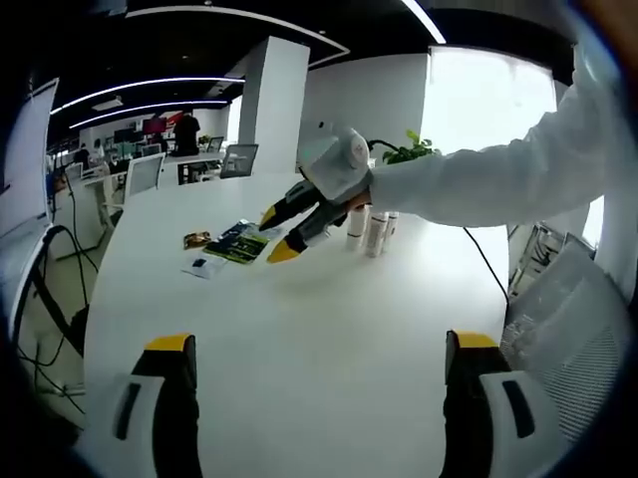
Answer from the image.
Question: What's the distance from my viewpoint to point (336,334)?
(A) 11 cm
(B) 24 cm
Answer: (B)

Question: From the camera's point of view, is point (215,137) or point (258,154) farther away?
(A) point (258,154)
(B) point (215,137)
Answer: (B)

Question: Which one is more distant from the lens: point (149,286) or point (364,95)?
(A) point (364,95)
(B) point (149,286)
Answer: (A)

